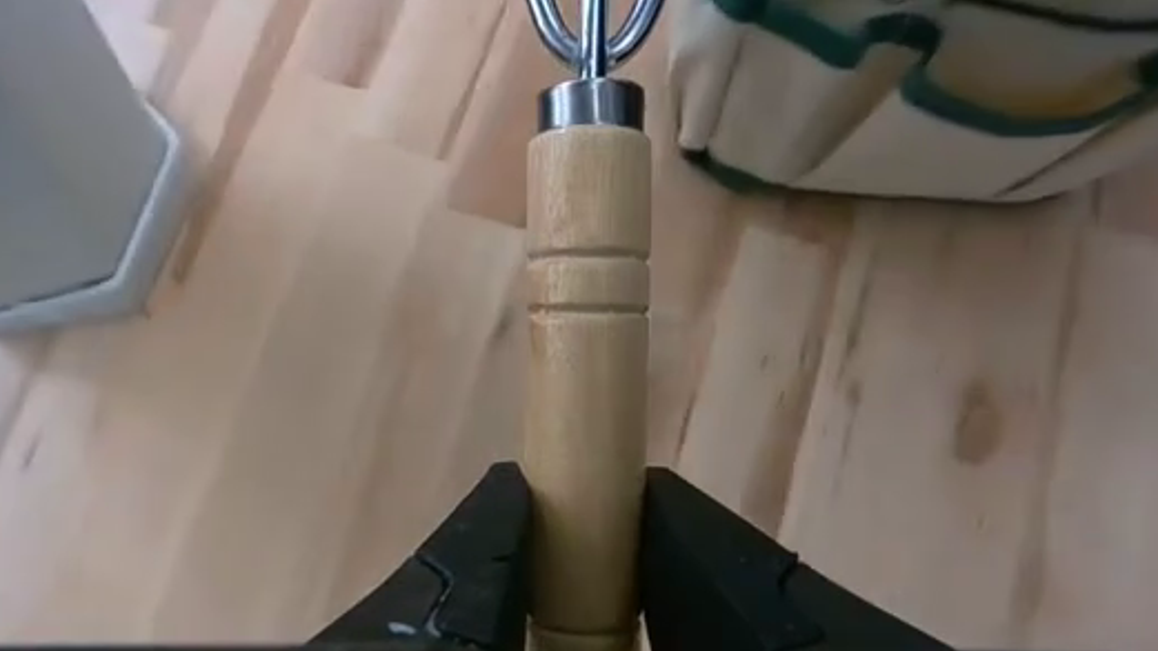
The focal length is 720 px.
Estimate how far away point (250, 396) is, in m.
0.300
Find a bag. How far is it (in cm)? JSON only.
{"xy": [976, 92], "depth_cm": 21.6}
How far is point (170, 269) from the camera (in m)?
0.314
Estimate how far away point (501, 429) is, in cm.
29.3
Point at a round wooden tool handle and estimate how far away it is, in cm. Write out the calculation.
Location: (590, 161)
Edges: (525, 453), (643, 455)
Size in the image = sqrt((643 - 525)^2 + (455 - 453)^2) = 118 px
Physical size: about 1.6 cm
Depth = focal length * physical size / size in the image = 720 * 1.6 / 118 = 9.8 cm
